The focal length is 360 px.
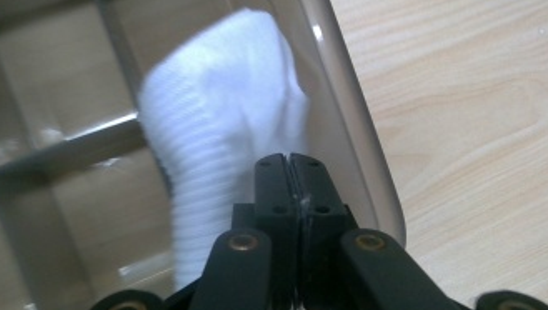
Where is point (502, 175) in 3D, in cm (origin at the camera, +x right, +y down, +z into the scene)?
(13.1, 1.2, 21.5)

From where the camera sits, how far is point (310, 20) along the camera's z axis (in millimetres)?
110

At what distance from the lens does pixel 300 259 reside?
0.266 feet

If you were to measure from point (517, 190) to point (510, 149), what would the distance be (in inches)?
0.97

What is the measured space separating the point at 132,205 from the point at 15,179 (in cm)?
5.2

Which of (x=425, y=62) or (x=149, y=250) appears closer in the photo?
(x=149, y=250)

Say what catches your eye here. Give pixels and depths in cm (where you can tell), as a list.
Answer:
- grey divided tray [347,104]: 11.1 cm
- white ribbed cloth [222,119]

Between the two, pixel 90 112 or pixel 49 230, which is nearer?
pixel 49 230

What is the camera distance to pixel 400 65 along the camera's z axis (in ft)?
0.664

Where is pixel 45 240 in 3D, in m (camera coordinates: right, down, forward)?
(-0.095, 0.036, 0.144)

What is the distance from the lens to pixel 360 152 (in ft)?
0.365

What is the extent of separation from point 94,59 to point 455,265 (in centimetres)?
22.2

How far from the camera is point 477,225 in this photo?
21.2cm

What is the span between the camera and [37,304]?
0.121m

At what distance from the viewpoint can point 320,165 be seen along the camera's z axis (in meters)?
0.109

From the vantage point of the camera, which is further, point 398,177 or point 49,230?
point 398,177

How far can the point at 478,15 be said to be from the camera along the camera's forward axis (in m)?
0.212

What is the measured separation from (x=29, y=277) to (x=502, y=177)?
239mm
